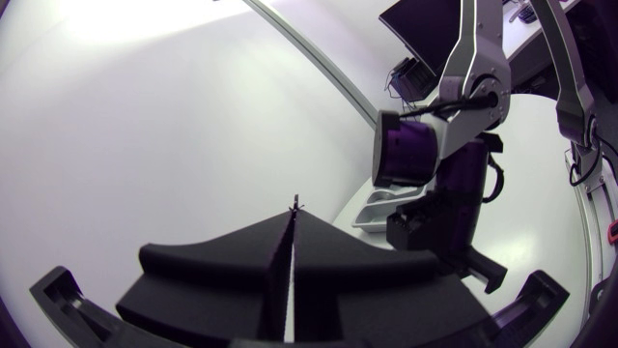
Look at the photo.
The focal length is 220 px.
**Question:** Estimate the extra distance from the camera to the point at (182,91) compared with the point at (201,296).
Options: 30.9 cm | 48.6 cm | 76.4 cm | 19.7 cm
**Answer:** 76.4 cm

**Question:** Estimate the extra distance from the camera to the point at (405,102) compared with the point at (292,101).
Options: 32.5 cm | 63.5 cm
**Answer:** 32.5 cm

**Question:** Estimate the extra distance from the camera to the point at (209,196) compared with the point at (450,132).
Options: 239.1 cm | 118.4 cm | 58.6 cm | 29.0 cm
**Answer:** 58.6 cm

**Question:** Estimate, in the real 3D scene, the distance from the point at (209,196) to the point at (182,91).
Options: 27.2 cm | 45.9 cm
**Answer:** 45.9 cm

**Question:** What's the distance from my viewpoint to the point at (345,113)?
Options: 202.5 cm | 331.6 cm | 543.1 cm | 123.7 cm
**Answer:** 123.7 cm

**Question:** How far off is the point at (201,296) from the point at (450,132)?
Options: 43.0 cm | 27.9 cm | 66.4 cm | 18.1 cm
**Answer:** 18.1 cm

